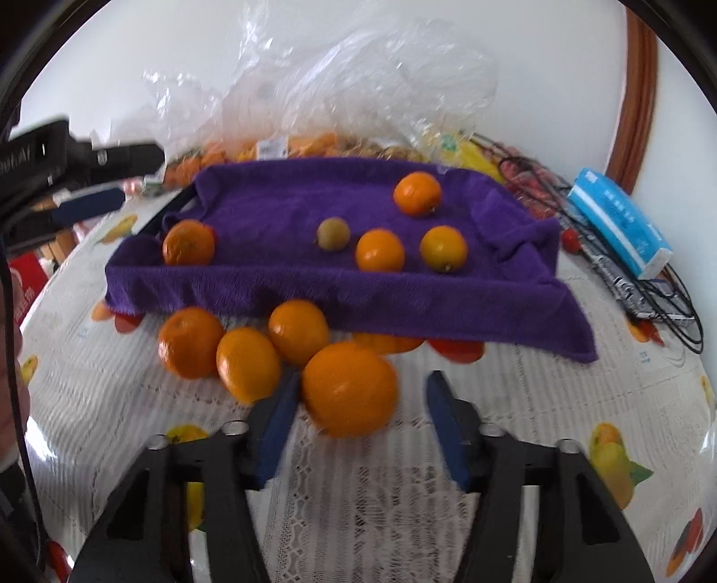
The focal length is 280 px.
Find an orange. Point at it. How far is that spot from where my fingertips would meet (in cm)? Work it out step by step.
Where the fingertips would meet: pixel (366, 380), depth ≈ 12.9 cm
Orange: pixel (349, 388), depth ≈ 10.0 cm
Ahead = object depth − fingertip depth = 10.0 − 12.9 = -2.9 cm
Right of the fingertips ≈ -0.6 cm
Down from the fingertips ≈ -0.5 cm
Distance = √(ahead² + right² + down²) = √((-2.9)² + (-0.6)² + (-0.5)²) = 3.0 cm
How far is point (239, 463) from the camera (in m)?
0.063
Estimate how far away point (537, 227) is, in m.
0.169
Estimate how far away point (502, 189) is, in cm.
25.2
